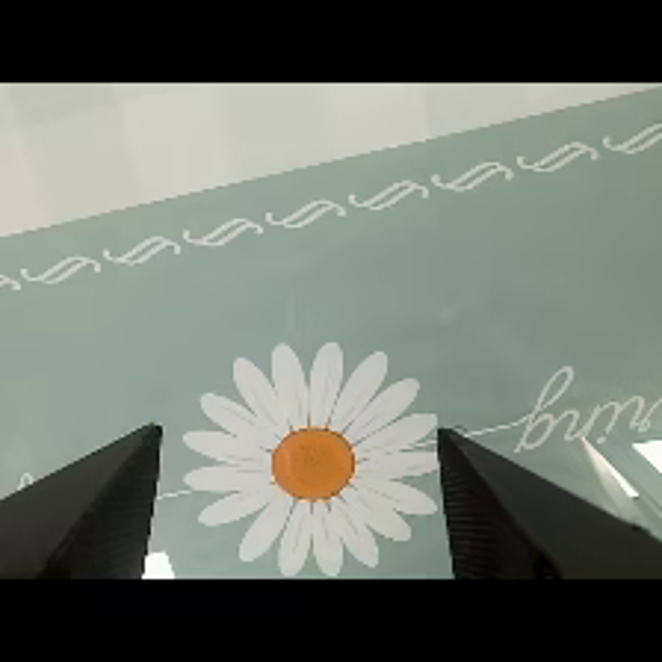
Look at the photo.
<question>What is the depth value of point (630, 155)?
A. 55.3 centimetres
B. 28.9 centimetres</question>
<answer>B</answer>
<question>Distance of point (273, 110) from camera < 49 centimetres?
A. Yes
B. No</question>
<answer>A</answer>
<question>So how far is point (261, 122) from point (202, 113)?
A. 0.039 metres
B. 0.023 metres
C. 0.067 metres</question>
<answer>B</answer>
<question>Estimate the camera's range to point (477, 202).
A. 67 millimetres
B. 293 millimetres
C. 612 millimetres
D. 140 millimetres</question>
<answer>B</answer>
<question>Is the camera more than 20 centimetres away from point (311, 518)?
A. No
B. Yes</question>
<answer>B</answer>
